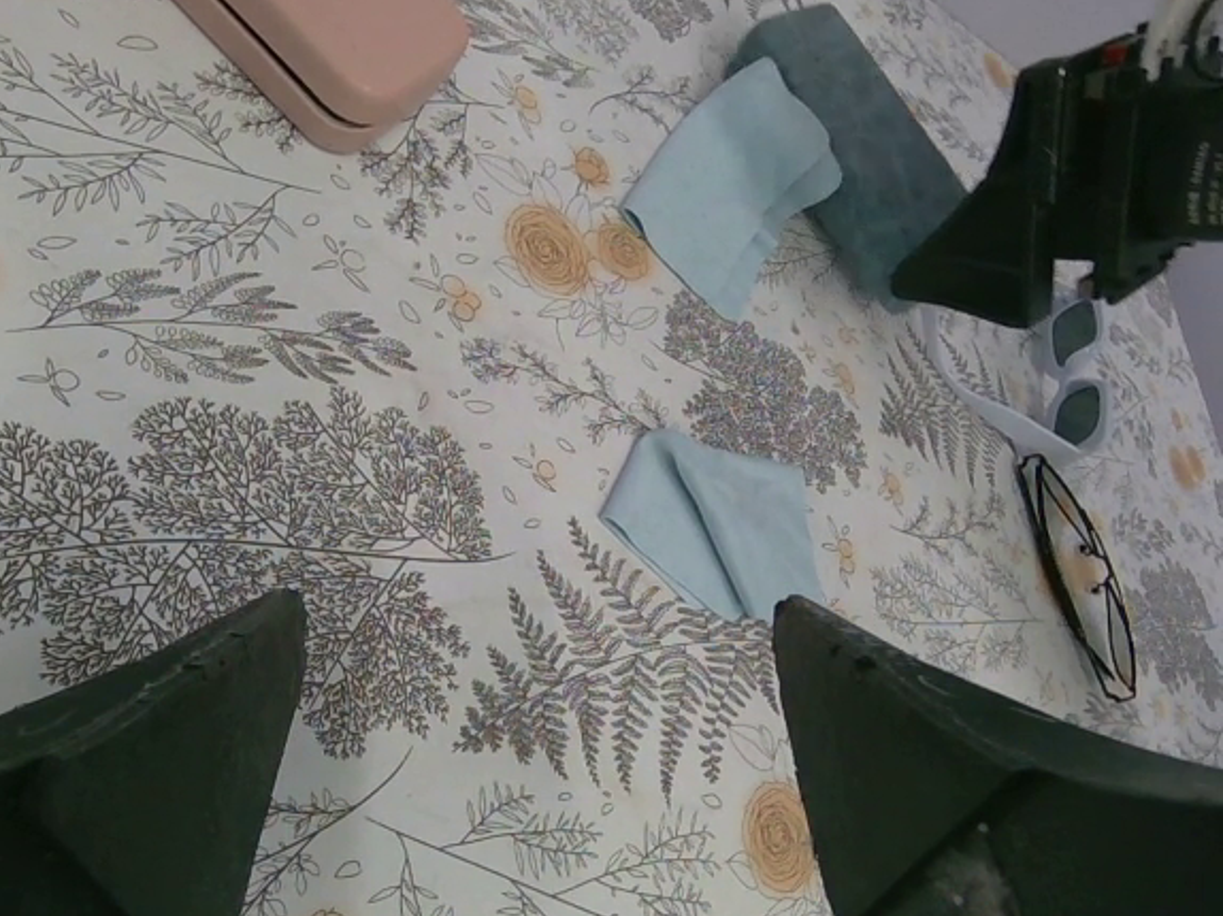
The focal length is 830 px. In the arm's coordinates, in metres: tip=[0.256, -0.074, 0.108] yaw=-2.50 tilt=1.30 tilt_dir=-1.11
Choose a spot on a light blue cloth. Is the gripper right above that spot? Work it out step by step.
Light blue cloth: at (708, 516)
Going straight down, the gripper lands at: (334, 686)
Offset right in the image: about 0.139 m
Offset up in the image: about 0.077 m
Image right, in the arm's axes = (cos(yaw), sin(yaw)) = (cos(-2.50), sin(-2.50)) = (-0.801, -0.598)
Image up, in the arm's axes = (-sin(yaw), cos(yaw)) = (0.598, -0.801)
Move = offset right * image right + offset up * image up = 0.139 * (-0.801, -0.598) + 0.077 * (0.598, -0.801) = (-0.065, -0.145) m
Target = tip + move = (0.256, -0.074) + (-0.065, -0.145) = (0.191, -0.219) m
Distance to move = sqrt((-0.065)^2 + (-0.145)^2) = 0.159 m
Lined up (within 0.02 m)? 0.159 >= 0.02, so no
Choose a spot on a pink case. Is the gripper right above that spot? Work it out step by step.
Pink case: at (350, 58)
Going straight down, the gripper lands at: (334, 686)
Offset right in the image: about -0.028 m
Offset up in the image: about 0.185 m
Image right, in the arm's axes = (cos(yaw), sin(yaw)) = (cos(-2.50), sin(-2.50)) = (-0.801, -0.598)
Image up, in the arm's axes = (-sin(yaw), cos(yaw)) = (0.598, -0.801)
Move = offset right * image right + offset up * image up = -0.028 * (-0.801, -0.598) + 0.185 * (0.598, -0.801) = (0.133, -0.131) m
Target = tip + move = (0.256, -0.074) + (0.133, -0.131) = (0.389, -0.205) m
Distance to move = sqrt(0.133^2 + (-0.131)^2) = 0.187 m
Lined up (within 0.02 m)? 0.187 >= 0.02, so no
